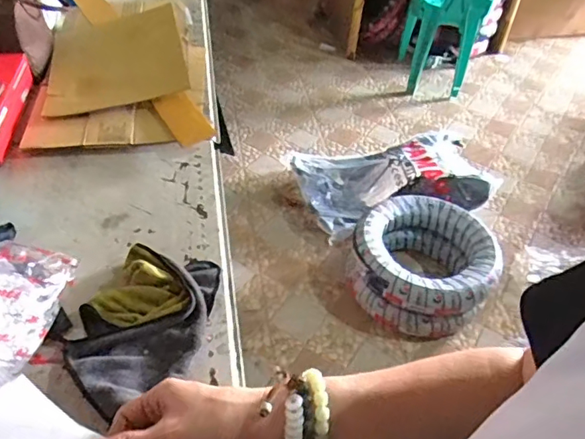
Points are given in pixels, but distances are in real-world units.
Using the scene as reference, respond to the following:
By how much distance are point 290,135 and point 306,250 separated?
794mm

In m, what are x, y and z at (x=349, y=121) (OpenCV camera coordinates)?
(0.304, -0.522, 2.702)

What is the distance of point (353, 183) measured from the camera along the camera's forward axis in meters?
2.11

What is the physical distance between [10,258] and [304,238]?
1.40 meters

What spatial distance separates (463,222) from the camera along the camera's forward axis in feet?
6.08

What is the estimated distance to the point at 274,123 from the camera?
260.1 cm

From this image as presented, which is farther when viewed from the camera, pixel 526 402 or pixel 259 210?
pixel 259 210

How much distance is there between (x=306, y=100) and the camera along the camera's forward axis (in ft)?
9.08

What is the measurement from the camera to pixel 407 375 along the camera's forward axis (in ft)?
1.27

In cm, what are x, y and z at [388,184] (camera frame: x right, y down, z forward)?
(40.1, -14.5, 214.4)

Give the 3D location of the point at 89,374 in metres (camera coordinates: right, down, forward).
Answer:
(-0.256, 0.196, 0.631)

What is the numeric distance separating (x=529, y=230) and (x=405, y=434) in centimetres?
205.3

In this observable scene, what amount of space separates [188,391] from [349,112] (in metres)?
2.51

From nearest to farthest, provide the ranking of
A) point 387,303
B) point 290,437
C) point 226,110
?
point 290,437
point 387,303
point 226,110

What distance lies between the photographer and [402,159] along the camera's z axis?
2134 millimetres

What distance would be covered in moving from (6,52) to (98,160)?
0.40m

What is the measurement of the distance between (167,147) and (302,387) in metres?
0.76

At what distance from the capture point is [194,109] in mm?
1087

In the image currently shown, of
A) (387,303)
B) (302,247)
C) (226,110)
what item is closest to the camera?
(387,303)

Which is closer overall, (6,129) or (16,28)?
(6,129)

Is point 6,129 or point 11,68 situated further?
point 11,68

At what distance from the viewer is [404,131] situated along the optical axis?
2.74 metres

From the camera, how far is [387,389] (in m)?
0.38
